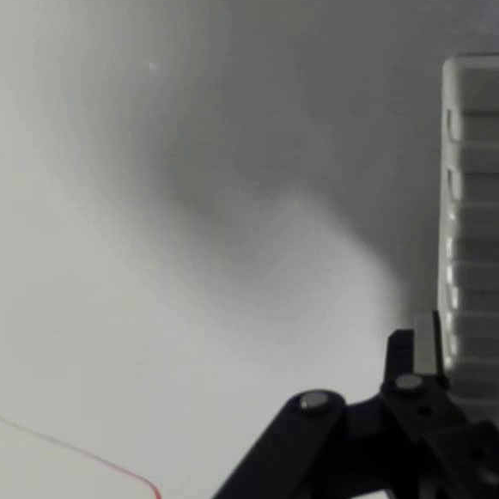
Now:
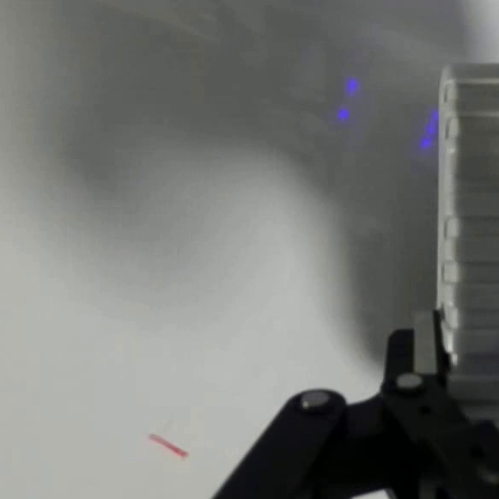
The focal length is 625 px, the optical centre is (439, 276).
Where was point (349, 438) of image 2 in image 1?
on the gripper
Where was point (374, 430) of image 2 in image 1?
on the gripper
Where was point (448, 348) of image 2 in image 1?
on the gripper
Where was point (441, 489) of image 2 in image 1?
on the gripper
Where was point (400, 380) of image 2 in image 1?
on the gripper
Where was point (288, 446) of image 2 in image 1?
on the gripper
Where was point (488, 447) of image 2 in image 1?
on the gripper
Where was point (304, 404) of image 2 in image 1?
on the gripper
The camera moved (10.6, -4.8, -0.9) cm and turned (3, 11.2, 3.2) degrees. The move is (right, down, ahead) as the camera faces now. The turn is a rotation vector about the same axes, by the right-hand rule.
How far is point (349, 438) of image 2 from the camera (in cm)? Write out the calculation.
Match in image 1: it moves with the camera, so can't triangulate
Depth ≈ 11.4 cm
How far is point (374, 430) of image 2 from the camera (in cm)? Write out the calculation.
Match in image 1: it moves with the camera, so can't triangulate
Depth ≈ 11.7 cm
